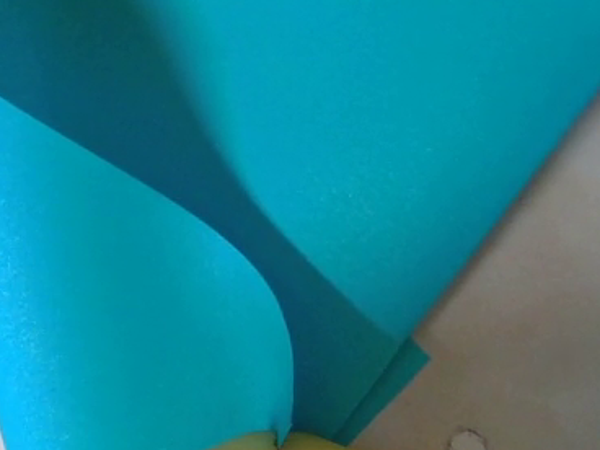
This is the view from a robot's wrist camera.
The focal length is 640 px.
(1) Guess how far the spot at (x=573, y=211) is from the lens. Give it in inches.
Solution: 2.9 in.
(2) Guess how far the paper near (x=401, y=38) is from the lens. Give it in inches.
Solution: 2.9 in.
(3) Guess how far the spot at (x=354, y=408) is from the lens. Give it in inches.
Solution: 3.4 in.
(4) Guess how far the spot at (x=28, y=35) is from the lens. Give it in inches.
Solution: 3.7 in.
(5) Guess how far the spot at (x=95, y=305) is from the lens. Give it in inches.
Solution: 3.8 in.
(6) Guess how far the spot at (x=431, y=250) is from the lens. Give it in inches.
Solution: 3.1 in.
